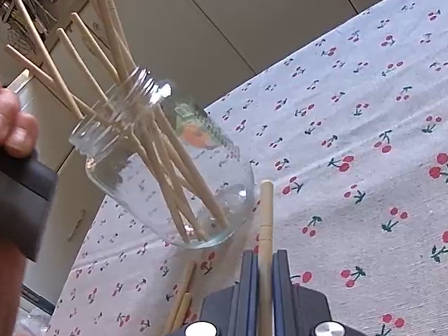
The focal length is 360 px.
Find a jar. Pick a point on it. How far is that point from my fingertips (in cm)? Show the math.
Where the fingertips would meet: pixel (268, 273), depth ~ 12.9 cm
Jar: pixel (138, 133), depth ~ 19.2 cm
Forward = object depth - fingertip depth = 19.2 - 12.9 = 6.3 cm
Right of the fingertips ~ -7.3 cm
Down from the fingertips ~ -6.0 cm
Straight-line distance = sqrt(forward**2 + right**2 + down**2) = sqrt(6.3**2 + (-7.3)**2 + (-6.0)**2) = 11.4 cm
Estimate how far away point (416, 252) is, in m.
0.14
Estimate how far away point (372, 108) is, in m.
0.23
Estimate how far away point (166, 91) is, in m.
0.20
